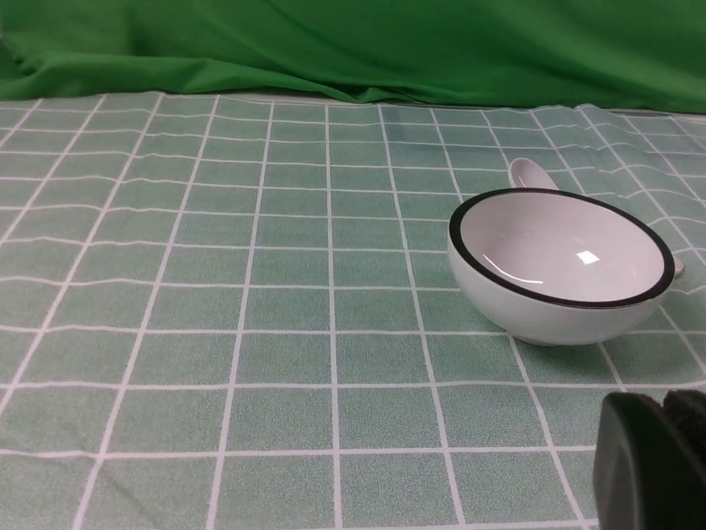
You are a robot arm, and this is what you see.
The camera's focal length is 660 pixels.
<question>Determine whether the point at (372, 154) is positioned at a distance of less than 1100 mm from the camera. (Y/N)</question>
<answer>Y.</answer>
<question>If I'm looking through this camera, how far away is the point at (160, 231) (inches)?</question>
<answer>16.7 in.</answer>
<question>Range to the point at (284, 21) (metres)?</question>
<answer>0.599 m.</answer>
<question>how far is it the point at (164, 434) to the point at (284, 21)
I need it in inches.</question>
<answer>16.6 in.</answer>
